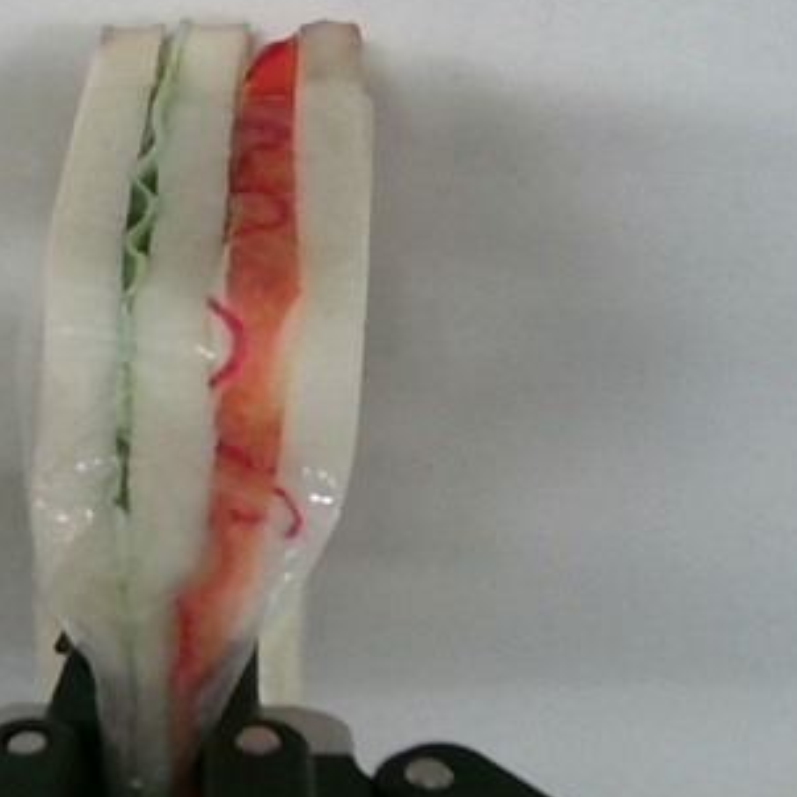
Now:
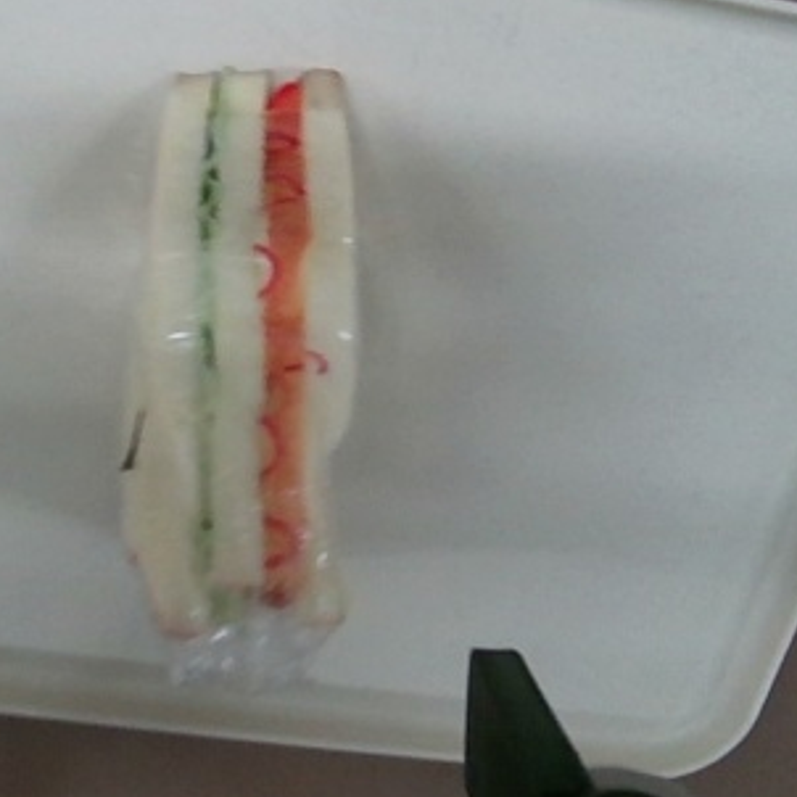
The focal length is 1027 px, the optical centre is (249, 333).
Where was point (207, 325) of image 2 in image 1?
[138, 382]
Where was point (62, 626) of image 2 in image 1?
out of view
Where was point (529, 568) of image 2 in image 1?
[586, 673]
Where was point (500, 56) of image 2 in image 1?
out of view
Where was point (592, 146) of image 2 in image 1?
[706, 106]
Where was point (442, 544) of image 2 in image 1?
[472, 644]
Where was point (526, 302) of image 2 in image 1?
[601, 325]
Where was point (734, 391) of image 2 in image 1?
out of view
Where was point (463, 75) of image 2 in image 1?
out of view
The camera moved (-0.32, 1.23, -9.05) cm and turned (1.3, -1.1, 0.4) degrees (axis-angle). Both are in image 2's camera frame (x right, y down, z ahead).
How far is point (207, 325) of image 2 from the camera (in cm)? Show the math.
In image 1: (138, 382)
Lens distortion: small
With the camera's turn undone = (138, 382) rotated by (-1.3, 1.1, -0.4) degrees = (158, 406)
Shift in y = 406 - 325 = 81 px
Pixels from centre = 406 - 333 = 73 px
Depth = (focal length * move down - pixels from centre * move ahead) / shift = (1027 * 1.23 - 73 * (-9.05)) / 81 = (1263.21 - (-660.65)) / 81 = 1923.86 / 81 = 23.8 cm
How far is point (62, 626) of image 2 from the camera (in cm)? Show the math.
In image 1: out of view, so can't triangulate
Depth ≈ 34.8 cm
